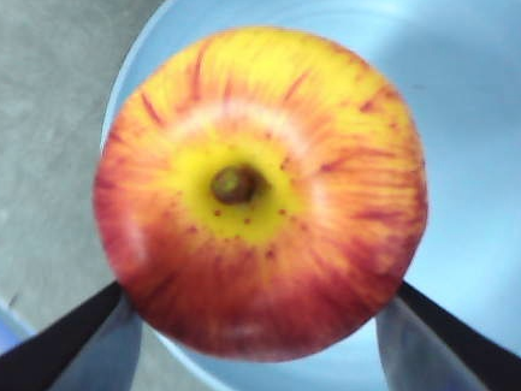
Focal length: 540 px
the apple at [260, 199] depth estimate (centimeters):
10.0
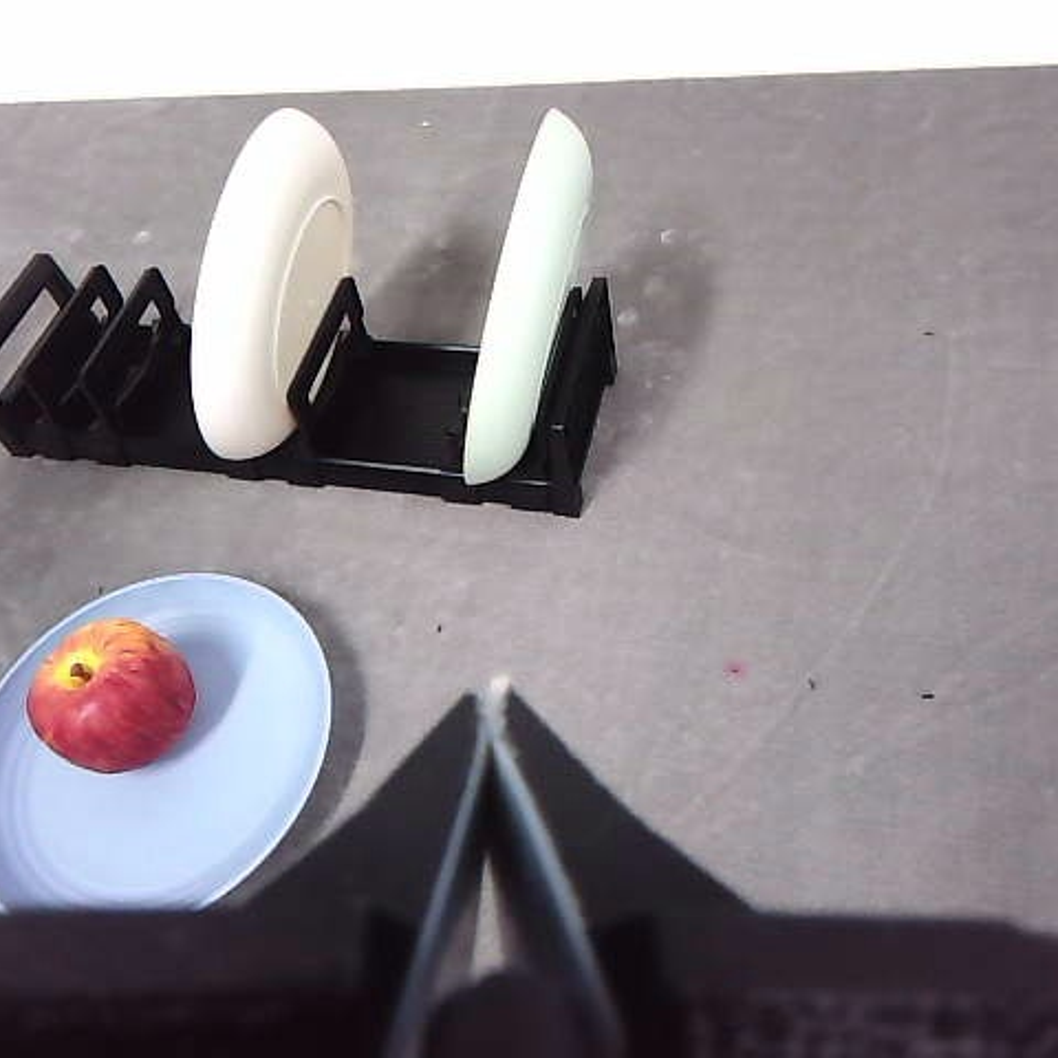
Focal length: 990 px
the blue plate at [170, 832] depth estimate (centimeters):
49.9
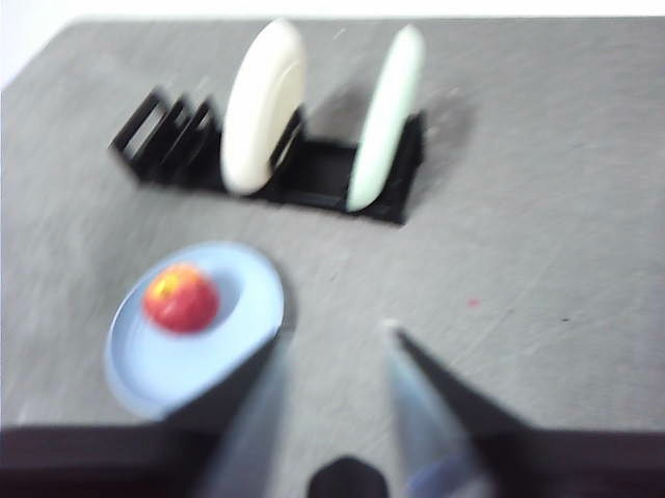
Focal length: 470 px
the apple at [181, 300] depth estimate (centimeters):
48.1
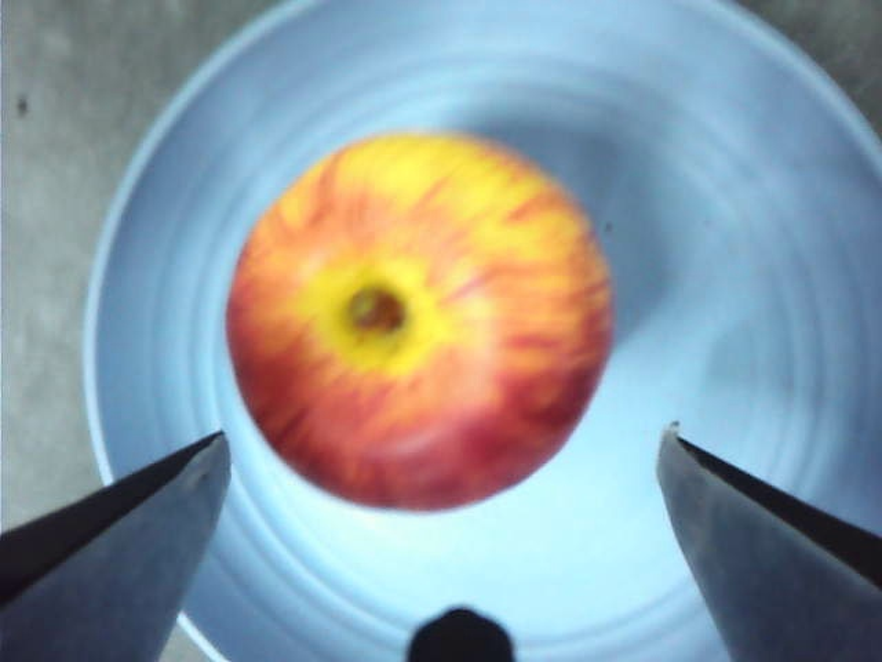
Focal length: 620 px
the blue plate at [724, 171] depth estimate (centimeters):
14.0
